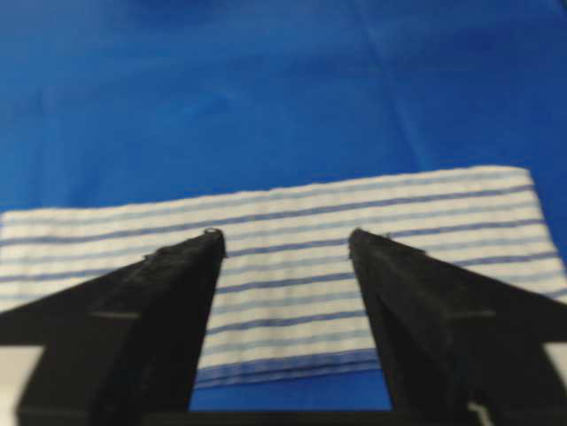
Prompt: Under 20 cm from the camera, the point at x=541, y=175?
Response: No.

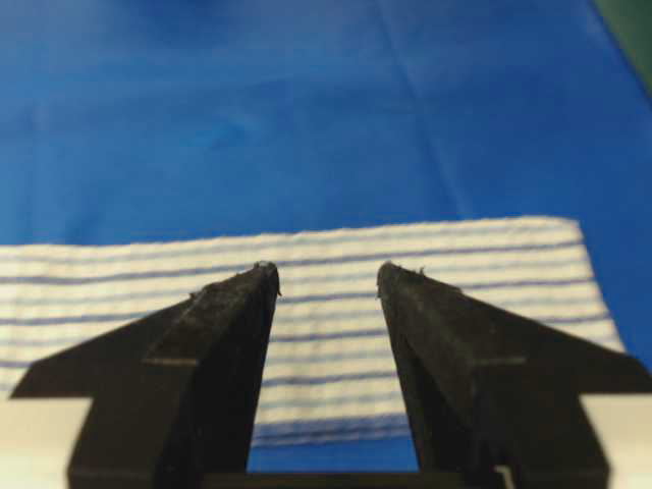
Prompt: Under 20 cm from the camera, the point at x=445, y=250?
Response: No.

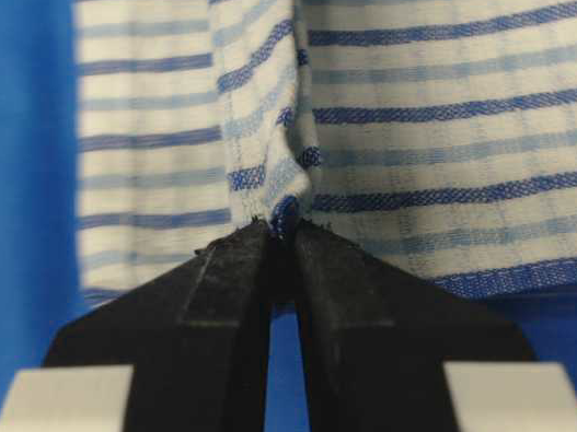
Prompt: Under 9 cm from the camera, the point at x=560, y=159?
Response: No.

